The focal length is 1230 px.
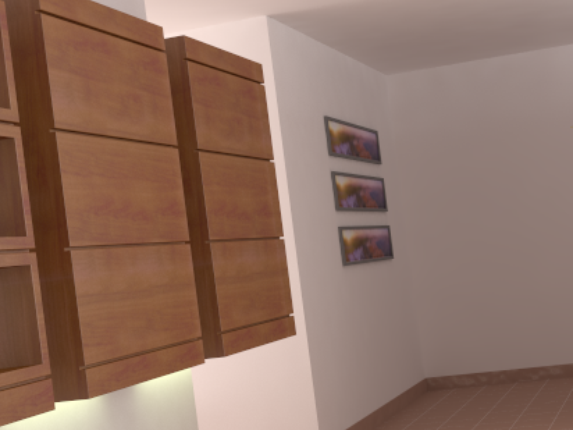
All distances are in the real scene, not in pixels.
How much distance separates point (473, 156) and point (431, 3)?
2.61m

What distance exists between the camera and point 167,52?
15.1 ft

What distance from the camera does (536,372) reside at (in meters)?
9.36

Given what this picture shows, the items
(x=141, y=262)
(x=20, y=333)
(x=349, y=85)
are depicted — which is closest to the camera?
(x=20, y=333)

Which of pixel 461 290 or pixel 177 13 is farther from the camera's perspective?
pixel 461 290

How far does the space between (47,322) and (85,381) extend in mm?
204

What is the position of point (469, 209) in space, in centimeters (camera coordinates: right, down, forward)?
(142, -4, 954)

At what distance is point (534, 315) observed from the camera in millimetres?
9380

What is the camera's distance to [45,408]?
3.25 metres

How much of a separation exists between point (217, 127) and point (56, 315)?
147 cm

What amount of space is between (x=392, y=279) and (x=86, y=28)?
215 inches

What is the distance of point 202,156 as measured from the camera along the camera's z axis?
461cm

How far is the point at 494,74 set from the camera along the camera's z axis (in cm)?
948

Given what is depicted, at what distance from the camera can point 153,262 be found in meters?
4.05

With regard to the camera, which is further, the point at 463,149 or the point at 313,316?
the point at 463,149

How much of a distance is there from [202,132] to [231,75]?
19.2 inches

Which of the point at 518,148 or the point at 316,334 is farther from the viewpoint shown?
the point at 518,148

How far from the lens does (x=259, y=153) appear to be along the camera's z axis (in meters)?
5.25

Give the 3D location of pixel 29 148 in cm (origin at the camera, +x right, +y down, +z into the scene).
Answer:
(-73, -19, 356)

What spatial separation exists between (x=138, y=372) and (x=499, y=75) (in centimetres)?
621

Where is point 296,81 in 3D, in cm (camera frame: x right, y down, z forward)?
(6, -78, 729)

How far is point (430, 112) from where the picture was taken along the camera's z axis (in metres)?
9.63

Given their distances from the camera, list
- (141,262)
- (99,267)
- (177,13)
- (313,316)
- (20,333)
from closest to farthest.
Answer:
(20,333), (99,267), (141,262), (177,13), (313,316)
